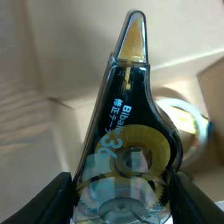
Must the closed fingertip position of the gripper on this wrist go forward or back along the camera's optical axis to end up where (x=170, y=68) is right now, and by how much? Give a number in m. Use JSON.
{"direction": "forward", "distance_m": 0.104}

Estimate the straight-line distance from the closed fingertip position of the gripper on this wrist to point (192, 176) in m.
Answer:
0.203

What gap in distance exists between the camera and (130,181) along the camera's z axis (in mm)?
77

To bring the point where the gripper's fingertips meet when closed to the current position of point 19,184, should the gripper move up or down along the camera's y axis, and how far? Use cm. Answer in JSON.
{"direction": "down", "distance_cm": 6.3}

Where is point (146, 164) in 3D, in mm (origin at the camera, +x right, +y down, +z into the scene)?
(13, 20, 77)

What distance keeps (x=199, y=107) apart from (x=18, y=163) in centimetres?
26.1

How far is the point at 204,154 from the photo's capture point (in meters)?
0.273

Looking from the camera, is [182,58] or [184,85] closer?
[182,58]

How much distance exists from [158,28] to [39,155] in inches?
8.49

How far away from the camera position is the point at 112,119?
0.238 ft

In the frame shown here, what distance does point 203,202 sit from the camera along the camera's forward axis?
0.061 meters

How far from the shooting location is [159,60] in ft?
0.617

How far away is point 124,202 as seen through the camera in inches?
3.05

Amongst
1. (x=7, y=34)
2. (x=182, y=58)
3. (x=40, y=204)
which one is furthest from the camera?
(x=7, y=34)

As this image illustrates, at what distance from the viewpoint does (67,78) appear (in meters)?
0.186

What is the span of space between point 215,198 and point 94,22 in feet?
0.660

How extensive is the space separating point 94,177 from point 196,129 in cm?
21.9

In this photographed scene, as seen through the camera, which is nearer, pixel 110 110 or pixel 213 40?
pixel 110 110

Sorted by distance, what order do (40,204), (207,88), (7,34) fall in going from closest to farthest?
(40,204) → (207,88) → (7,34)

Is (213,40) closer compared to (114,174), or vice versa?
(114,174)

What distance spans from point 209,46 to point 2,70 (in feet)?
0.869

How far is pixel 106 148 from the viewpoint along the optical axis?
2.97 inches

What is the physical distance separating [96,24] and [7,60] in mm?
161

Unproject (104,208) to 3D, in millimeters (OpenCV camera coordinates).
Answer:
(-3, 37, 78)

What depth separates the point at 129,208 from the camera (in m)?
0.078

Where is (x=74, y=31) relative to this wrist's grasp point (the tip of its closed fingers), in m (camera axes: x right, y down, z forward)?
(-0.039, -0.111, 0.098)

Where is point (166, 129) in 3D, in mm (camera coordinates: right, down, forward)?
(20, 6, 75)
